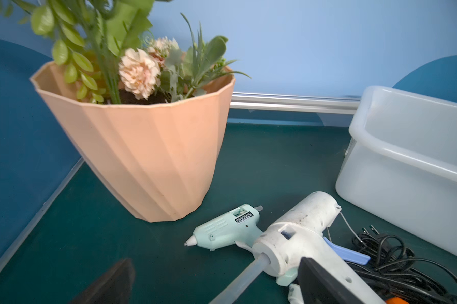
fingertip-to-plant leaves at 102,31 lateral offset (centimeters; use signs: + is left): +9.3
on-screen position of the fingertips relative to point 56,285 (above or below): above
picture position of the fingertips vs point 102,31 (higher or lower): lower
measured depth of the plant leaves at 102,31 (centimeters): 13.9
